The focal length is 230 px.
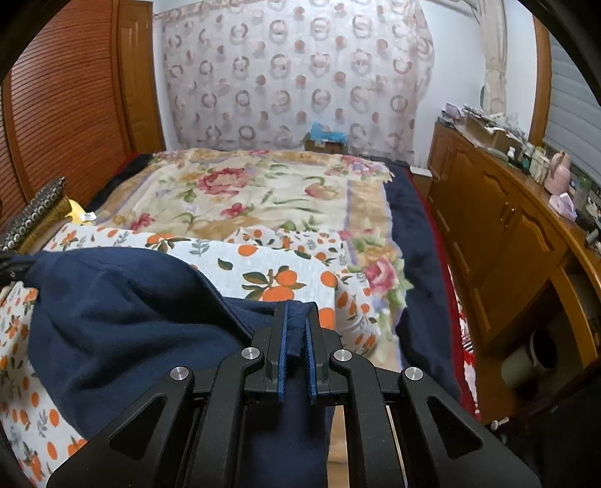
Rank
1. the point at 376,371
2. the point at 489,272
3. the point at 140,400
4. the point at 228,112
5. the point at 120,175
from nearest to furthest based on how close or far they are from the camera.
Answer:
1. the point at 140,400
2. the point at 376,371
3. the point at 489,272
4. the point at 120,175
5. the point at 228,112

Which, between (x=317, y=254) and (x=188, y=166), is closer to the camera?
(x=317, y=254)

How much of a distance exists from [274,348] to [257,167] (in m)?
1.121

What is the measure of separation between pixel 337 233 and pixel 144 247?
0.537 metres

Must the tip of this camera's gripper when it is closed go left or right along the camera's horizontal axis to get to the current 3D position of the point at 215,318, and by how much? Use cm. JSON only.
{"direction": "left", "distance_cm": 5.0}

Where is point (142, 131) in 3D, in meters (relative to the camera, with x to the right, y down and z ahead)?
(-1.370, -1.065, 1.574)

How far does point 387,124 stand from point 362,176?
3.120 feet

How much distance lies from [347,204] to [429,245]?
1.106ft

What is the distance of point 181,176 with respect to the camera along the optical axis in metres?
1.056

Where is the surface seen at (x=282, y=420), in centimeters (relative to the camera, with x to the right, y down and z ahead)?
(-0.6, 9.1, 9.9)

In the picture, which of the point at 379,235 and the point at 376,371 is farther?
the point at 379,235

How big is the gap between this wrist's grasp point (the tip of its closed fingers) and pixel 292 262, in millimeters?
101

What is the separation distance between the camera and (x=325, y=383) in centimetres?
6.5

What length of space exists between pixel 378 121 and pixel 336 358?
193.5 centimetres

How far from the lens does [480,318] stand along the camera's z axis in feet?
2.817

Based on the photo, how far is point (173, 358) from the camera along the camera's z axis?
0.381ft

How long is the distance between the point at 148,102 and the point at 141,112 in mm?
143

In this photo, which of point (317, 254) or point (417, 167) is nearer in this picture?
point (317, 254)

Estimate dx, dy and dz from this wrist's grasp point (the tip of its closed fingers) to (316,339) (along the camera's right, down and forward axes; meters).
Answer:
(0.008, -0.002, -0.044)

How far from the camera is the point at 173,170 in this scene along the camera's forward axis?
108.0 centimetres

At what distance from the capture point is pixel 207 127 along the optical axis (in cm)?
182.0

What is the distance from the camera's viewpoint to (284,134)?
1.805 meters

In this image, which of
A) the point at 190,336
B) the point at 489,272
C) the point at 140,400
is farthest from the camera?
the point at 489,272

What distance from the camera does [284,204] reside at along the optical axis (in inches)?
32.68

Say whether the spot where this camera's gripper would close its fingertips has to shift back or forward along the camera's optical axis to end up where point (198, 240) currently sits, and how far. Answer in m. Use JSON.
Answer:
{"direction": "forward", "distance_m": 0.123}

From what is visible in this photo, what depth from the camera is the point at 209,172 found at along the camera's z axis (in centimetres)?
108.4

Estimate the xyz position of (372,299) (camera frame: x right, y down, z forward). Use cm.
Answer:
(18.2, 11.7, 50.7)
